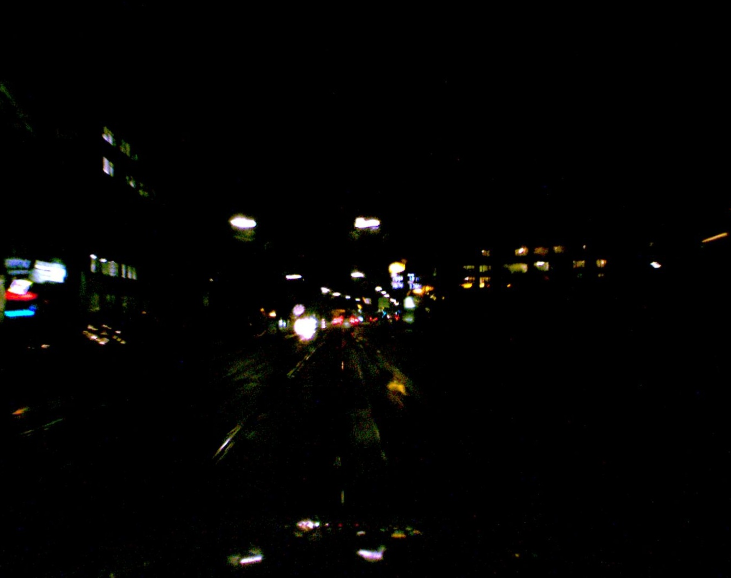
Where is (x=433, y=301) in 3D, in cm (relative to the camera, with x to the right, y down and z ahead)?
(544, 100, 4200)

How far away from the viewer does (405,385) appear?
1225 cm

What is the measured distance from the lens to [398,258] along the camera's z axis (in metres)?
61.3

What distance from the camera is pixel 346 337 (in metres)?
53.1

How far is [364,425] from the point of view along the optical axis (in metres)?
7.53

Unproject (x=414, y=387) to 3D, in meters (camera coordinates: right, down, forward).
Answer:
(1.13, 2.16, 11.71)

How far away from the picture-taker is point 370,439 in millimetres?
6900

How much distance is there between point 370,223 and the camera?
35.9m

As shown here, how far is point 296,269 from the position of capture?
1397 inches

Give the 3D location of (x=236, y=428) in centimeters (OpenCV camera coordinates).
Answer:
(-184, 200, 750)

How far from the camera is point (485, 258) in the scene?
31.6 m

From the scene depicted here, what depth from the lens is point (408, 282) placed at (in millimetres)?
67926
